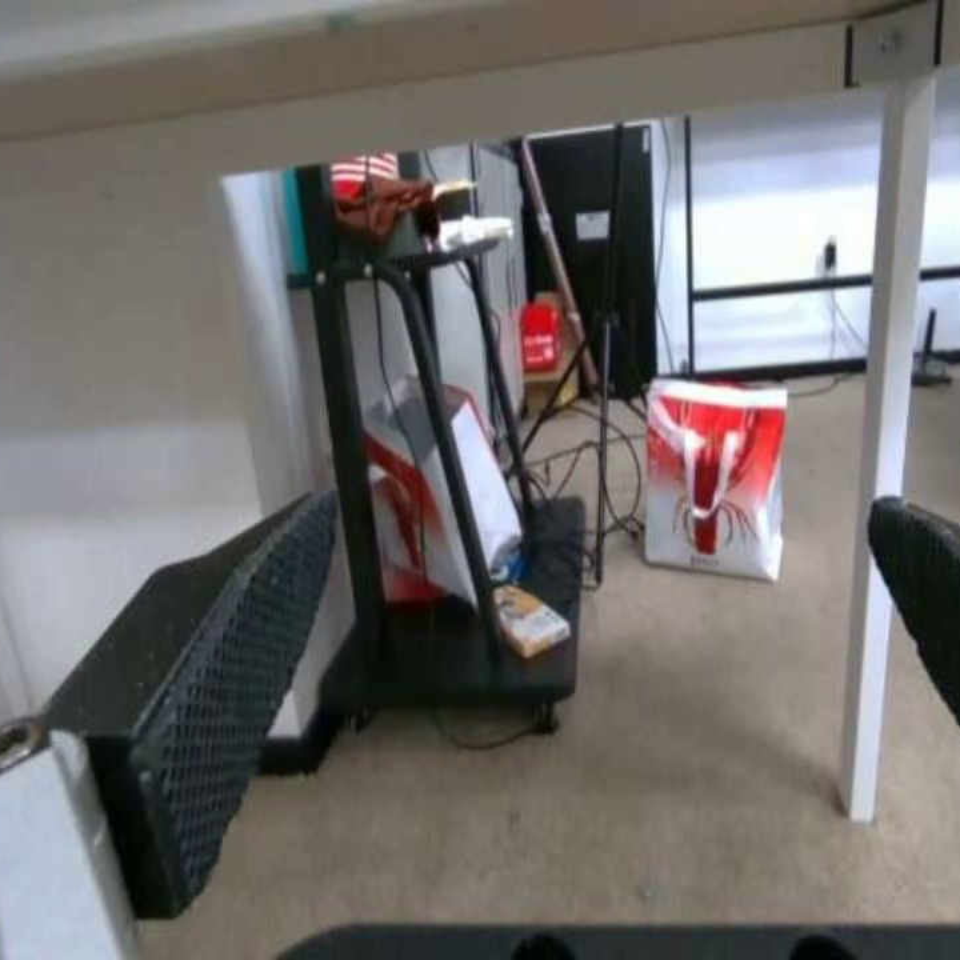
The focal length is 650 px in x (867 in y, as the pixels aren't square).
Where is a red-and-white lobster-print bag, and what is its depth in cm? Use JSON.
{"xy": [714, 511], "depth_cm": 135.8}
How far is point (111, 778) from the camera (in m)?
0.066
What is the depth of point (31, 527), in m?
0.961
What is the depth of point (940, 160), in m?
2.616
